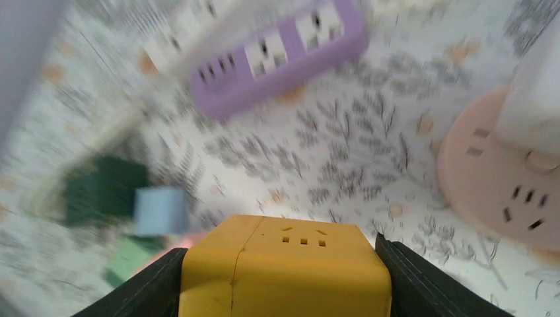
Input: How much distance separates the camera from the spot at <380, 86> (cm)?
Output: About 23.4 cm
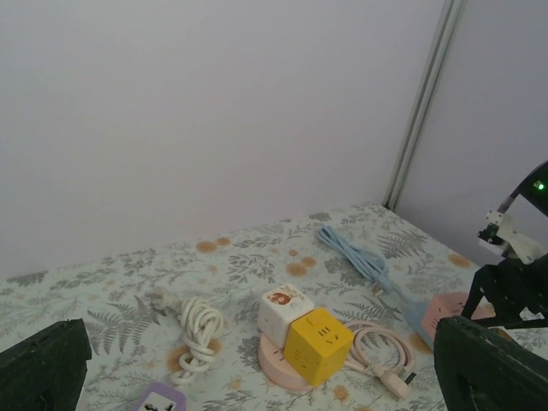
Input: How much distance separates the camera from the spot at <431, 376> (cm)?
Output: About 53.4 cm
